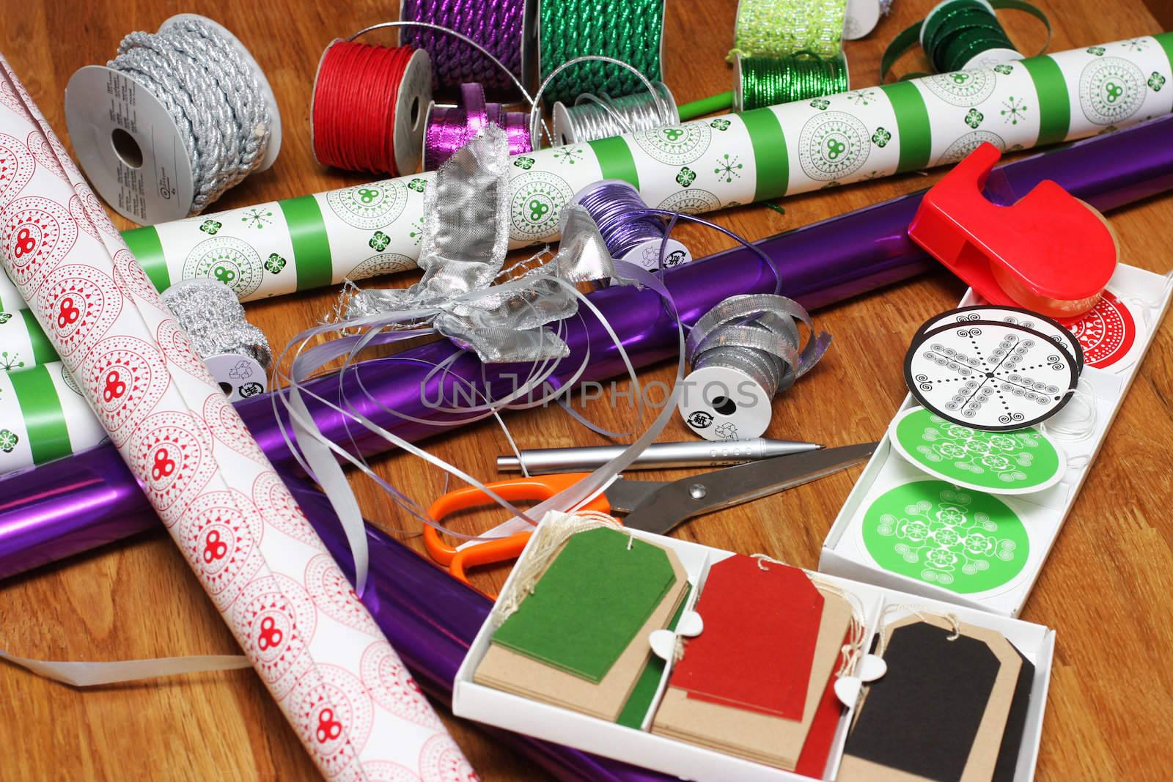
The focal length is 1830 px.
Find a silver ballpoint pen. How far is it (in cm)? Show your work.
Location: (655, 456)
Edges: (498, 463), (821, 447)
Size in pixels = sqrt((821 - 498)^2 + (463 - 447)^2) = 323 px
Physical size ≈ 12.4 cm
Depth = focal length * physical size / size in pixels = 1830 * 12.4 / 323 = 70.3 cm
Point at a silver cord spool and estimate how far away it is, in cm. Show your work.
Location: (171, 119)
Edges: (82, 166), (263, 72)
Size in pixels = sqrt((263 - 82)^2 + (166 - 72)^2) = 204 px
Physical size ≈ 8.6 cm
Depth = focal length * physical size / size in pixels = 1830 * 8.6 / 204 = 77.1 cm
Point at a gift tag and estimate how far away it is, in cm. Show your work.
Location: (589, 602)
Edges: (526, 656), (660, 547)
Size in pixels = sqrt((660 - 526)^2 + (656 - 547)^2) = 173 px
Physical size ≈ 5.6 cm
Depth = focal length * physical size / size in pixels = 1830 * 5.6 / 173 = 59.2 cm
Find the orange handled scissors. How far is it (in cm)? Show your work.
Location: (635, 500)
Edges: (424, 535), (871, 454)
Size in pixels = sqrt((871 - 424)^2 + (535 - 454)^2) = 454 px
Physical size ≈ 17.0 cm
Depth = focal length * physical size / size in pixels = 1830 * 17.0 / 454 = 68.5 cm
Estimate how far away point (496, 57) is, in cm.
85.9
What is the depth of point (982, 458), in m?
0.68
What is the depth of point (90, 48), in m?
0.89
